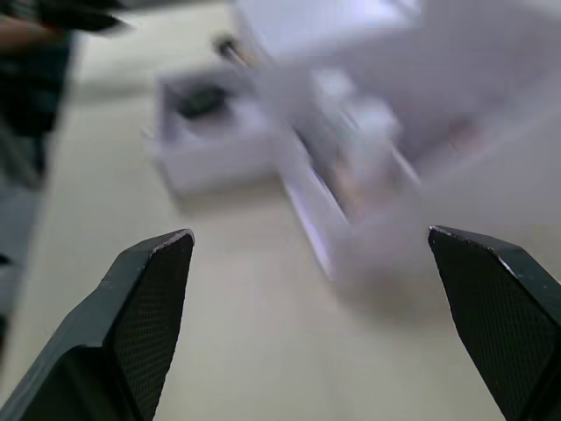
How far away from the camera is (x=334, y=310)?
9.38 inches

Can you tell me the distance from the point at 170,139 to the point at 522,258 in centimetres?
34.1

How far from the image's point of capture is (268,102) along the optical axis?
0.901 feet

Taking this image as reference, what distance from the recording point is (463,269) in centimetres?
8.4

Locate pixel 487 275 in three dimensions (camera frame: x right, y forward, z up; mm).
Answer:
(44, 74, -15)

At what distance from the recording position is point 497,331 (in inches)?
2.79

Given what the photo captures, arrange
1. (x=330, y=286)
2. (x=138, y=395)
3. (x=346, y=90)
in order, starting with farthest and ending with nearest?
1. (x=330, y=286)
2. (x=346, y=90)
3. (x=138, y=395)

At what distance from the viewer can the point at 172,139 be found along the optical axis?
0.363 metres

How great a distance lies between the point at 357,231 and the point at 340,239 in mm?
11

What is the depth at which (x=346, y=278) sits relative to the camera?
0.244 metres

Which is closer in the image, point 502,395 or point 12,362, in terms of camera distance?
point 502,395

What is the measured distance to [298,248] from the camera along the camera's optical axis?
10.84 inches

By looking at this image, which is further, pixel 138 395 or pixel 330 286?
pixel 330 286

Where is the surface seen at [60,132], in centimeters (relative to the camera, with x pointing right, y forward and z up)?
(-26.5, 41.0, 8.9)

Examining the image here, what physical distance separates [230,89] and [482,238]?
35.5 centimetres

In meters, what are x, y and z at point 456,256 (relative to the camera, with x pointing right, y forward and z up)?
(0.044, 0.087, -0.012)

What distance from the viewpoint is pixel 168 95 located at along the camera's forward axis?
37.8 cm

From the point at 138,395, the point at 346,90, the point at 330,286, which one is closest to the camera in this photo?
the point at 138,395

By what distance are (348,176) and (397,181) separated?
31 millimetres

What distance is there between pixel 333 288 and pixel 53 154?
1.121 ft

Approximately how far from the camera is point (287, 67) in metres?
0.242

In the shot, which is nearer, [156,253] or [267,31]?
[156,253]
